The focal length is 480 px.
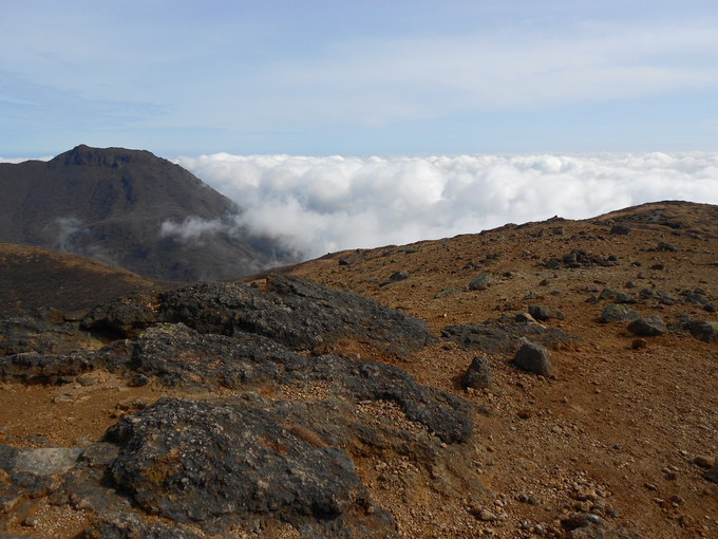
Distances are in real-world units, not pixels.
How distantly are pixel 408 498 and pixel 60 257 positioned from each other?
6787 cm

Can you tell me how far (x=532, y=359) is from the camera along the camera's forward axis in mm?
11664

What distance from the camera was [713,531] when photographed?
7.36 meters

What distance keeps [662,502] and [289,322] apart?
7662 mm

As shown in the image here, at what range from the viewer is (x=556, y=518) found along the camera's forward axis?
23.9ft

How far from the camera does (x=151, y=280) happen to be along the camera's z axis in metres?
61.5

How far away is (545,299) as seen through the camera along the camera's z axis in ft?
60.3

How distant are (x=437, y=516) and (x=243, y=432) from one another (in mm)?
3027

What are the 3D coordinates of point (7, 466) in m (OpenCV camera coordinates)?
(-4.04, 2.27, 5.57)

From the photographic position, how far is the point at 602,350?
44.1 feet

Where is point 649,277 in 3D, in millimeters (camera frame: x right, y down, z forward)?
(12716, 346, 21156)

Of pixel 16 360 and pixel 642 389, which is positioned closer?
pixel 16 360

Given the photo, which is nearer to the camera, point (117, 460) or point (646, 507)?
point (117, 460)

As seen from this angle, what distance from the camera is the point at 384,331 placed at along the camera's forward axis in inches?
480

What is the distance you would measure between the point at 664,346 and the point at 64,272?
62.7 m

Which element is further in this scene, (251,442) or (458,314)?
(458,314)

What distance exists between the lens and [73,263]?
60406 millimetres

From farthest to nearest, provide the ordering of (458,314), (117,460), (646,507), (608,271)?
1. (608,271)
2. (458,314)
3. (646,507)
4. (117,460)

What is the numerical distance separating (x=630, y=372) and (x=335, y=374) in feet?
25.6

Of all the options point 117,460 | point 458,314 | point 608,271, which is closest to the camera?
point 117,460

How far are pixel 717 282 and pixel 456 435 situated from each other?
702 inches

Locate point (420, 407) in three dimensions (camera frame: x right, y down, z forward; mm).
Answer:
(1138, 2538, 8914)

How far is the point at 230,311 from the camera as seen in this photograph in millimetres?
10805
